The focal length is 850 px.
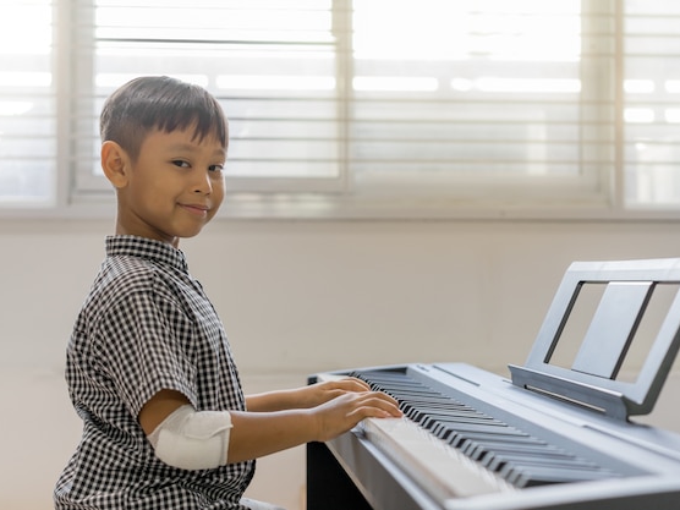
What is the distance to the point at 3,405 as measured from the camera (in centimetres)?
220

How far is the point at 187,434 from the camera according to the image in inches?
43.6

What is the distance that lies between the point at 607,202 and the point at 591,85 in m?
0.34

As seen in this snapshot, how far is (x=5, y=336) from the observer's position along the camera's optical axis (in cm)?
227

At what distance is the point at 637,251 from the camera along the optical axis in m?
2.37

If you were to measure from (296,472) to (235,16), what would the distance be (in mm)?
1241

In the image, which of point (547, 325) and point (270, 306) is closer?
point (547, 325)

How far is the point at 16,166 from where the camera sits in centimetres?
232

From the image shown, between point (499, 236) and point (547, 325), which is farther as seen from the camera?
point (499, 236)

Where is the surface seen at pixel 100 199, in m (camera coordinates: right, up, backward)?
(-0.65, 0.15, -2.32)

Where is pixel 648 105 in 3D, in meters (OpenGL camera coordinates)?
(0.87, 0.42, -2.40)

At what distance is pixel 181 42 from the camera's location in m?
2.33

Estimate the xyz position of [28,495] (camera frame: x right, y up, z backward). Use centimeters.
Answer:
(-79, -61, -218)

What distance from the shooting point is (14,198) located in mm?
2305

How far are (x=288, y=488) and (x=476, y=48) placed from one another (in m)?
1.31

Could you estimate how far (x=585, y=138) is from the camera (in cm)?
241

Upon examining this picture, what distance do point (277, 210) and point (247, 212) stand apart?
8 centimetres

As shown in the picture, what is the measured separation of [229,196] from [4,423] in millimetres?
827

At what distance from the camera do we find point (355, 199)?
7.73 feet

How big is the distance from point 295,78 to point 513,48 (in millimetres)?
619

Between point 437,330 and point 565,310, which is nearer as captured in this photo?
point 565,310
